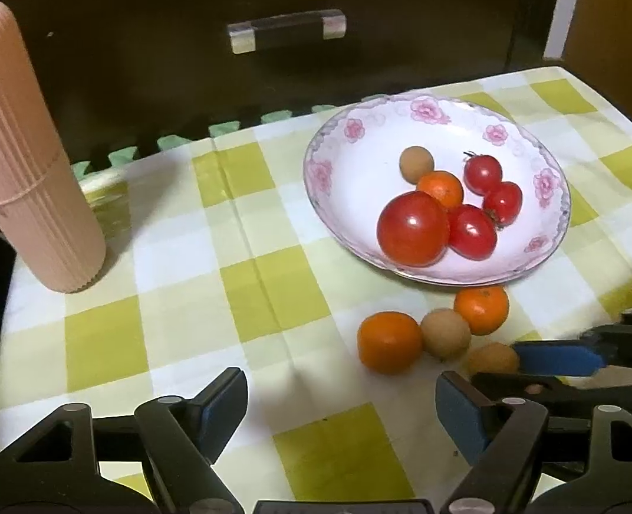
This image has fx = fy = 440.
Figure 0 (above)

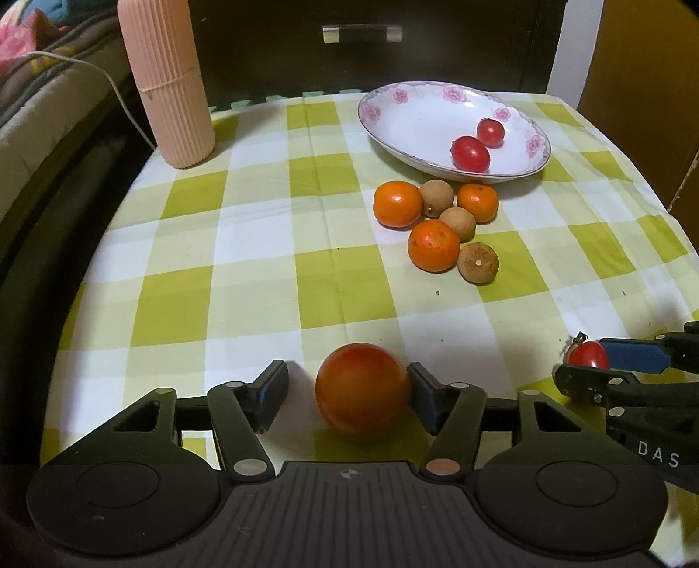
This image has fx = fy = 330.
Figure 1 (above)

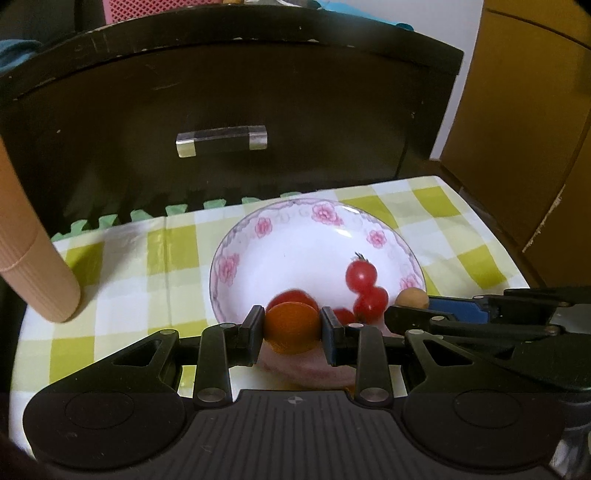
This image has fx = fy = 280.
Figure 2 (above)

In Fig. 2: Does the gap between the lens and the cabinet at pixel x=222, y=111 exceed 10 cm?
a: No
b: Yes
b
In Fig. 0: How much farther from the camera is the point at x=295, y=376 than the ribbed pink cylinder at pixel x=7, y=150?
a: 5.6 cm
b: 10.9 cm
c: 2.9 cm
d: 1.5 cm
a
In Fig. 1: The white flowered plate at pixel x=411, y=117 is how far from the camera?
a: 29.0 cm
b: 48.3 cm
a
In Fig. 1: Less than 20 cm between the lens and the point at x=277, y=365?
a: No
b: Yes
b
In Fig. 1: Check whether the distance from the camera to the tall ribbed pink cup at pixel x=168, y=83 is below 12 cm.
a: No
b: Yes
a
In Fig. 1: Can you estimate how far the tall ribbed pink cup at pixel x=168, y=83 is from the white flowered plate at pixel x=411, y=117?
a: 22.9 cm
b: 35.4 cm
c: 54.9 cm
a
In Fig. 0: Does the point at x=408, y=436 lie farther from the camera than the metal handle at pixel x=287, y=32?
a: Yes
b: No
b
